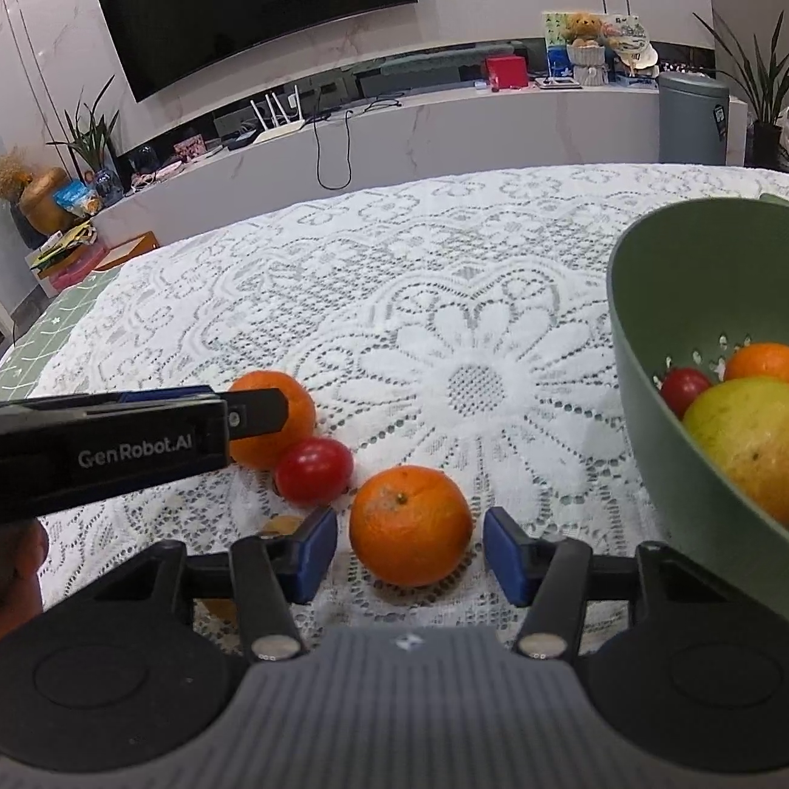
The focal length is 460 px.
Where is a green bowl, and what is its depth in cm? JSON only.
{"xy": [706, 274], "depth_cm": 18.2}
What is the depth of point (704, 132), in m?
1.022
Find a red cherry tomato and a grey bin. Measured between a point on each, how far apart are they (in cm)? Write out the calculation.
Red cherry tomato: at (314, 472), depth ≈ 18.6 cm
Grey bin: at (692, 99), depth ≈ 96.0 cm
Offset in the image plane ≈ 134.4 cm
Depth offset = 96.0 - 18.6 = 77.4 cm
Straight-line distance = √(offset in the image plane² + depth offset²) = √(134.4² + 77.4²) = 155.1 cm
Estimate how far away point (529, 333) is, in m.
0.249
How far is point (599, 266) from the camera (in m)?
0.282
